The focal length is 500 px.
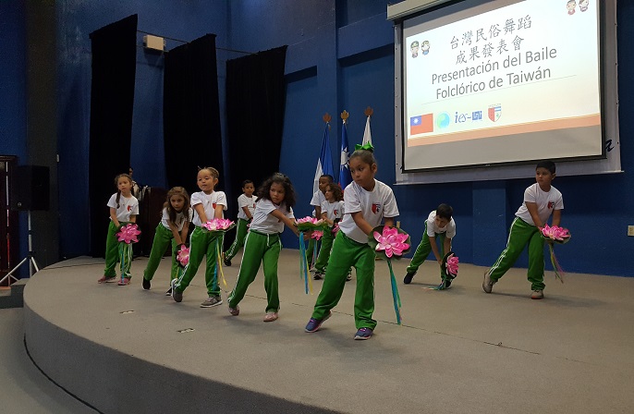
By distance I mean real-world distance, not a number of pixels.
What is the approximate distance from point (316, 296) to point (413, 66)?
4353 millimetres

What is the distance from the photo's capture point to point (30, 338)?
391 centimetres

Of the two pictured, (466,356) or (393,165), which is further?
(393,165)

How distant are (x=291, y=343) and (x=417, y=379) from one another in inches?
35.0

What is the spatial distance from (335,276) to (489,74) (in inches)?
178

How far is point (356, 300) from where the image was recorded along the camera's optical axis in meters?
3.11

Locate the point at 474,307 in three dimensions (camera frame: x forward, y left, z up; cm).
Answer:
(397, -124, -79)

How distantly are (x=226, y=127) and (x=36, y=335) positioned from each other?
23.3 feet

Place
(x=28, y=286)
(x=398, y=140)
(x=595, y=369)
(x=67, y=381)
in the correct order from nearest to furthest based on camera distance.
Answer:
(x=595, y=369), (x=67, y=381), (x=28, y=286), (x=398, y=140)

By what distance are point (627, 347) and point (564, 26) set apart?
436 cm

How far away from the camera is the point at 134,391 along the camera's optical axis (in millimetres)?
2545

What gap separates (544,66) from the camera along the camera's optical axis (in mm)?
6020

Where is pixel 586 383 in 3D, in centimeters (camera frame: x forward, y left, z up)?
(218, -117, -76)

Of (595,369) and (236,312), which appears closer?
(595,369)

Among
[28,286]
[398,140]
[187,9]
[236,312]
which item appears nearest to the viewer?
[236,312]

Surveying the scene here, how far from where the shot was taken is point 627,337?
3006mm

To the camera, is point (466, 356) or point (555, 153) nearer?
point (466, 356)

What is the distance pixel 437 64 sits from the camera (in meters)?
7.12

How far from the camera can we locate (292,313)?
3734mm

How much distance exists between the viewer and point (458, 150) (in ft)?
22.7

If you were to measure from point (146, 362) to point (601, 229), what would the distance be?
17.8 ft

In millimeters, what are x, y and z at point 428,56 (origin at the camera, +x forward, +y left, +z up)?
(7246, -1601, 2159)

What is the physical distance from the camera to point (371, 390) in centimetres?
209
